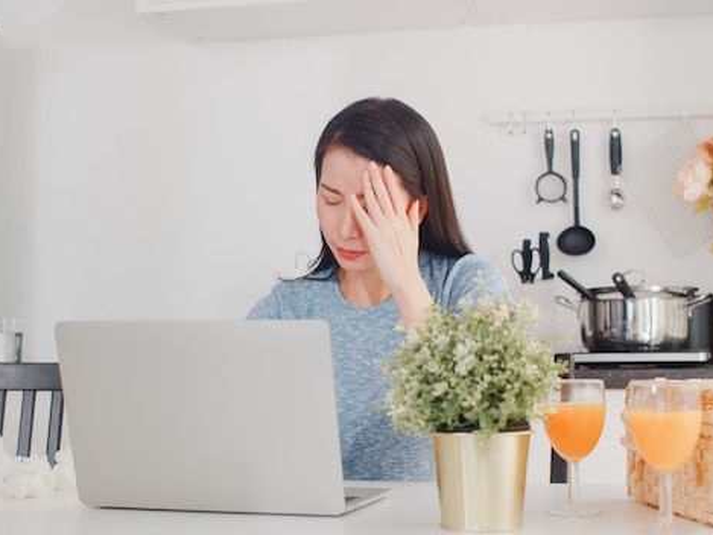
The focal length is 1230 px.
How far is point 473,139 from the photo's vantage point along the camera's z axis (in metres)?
3.27

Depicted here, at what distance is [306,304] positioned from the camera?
2063mm

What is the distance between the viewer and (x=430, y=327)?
1.23 meters

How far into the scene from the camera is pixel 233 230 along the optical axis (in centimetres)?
343

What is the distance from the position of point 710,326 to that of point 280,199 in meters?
1.19

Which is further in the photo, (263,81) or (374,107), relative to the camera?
(263,81)

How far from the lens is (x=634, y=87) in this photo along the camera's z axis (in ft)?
10.5

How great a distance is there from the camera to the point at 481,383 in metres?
1.20

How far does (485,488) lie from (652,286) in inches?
75.8

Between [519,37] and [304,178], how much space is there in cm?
69

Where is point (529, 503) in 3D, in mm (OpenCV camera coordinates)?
(200, 273, 1422)

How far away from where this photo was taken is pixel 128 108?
3.51m

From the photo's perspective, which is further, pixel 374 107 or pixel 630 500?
pixel 374 107

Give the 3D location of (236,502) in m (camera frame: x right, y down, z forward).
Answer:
(-0.13, 0.26, 1.35)

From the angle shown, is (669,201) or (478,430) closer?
(478,430)

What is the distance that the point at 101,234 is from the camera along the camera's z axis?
352 cm

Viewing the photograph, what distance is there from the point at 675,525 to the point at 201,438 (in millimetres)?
509

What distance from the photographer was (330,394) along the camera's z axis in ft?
4.23

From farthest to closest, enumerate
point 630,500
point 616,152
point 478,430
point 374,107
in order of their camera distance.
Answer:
1. point 616,152
2. point 374,107
3. point 630,500
4. point 478,430

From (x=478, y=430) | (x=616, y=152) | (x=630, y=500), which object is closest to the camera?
(x=478, y=430)

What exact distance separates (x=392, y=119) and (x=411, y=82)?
139cm

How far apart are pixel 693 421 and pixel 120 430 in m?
0.62

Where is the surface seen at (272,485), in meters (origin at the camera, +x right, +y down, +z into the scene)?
(-0.09, 0.24, 1.32)
